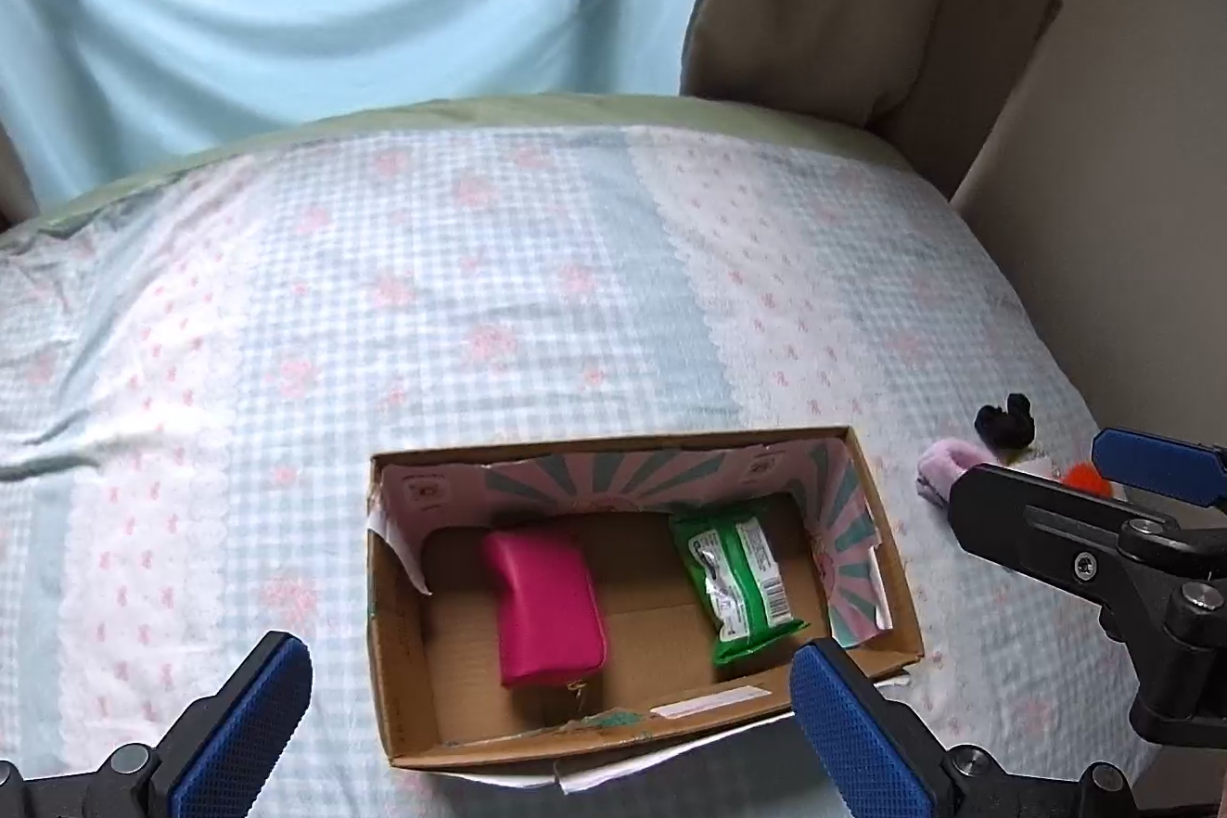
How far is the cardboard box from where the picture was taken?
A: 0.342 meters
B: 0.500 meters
A
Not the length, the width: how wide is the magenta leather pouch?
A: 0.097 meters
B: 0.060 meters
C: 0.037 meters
B
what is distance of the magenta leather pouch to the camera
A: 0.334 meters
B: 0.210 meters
A
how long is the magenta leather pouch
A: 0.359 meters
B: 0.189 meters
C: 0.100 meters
C
